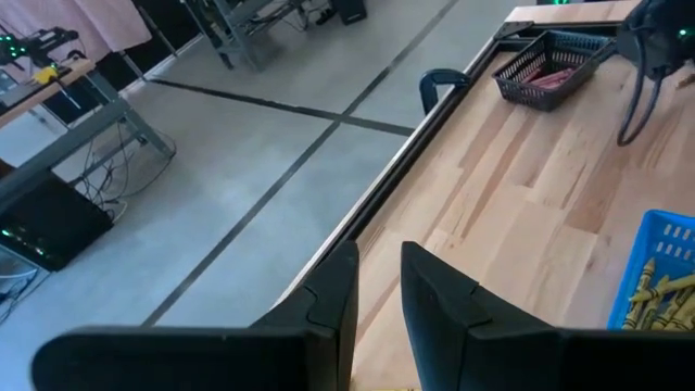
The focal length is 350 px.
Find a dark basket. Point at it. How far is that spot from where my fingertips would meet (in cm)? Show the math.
Where the fingertips would meet: at (382, 260), depth: about 11.0 cm
Dark basket: at (560, 50), depth: about 61.8 cm
Ahead = object depth - fingertip depth = 61.8 - 11.0 = 50.8 cm
Right of the fingertips: about 36.5 cm
Down from the fingertips: about -28.2 cm
Total distance = sqrt(ahead^2 + right^2 + down^2) = sqrt(50.8^2 + 36.5^2 + (-28.2)^2) = 68.6 cm
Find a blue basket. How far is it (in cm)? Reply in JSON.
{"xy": [665, 242], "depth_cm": 35.6}
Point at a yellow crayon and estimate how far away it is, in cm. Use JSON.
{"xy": [669, 313], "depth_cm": 32.8}
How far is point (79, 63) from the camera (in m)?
2.383
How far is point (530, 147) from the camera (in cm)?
53.0
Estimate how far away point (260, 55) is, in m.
3.770
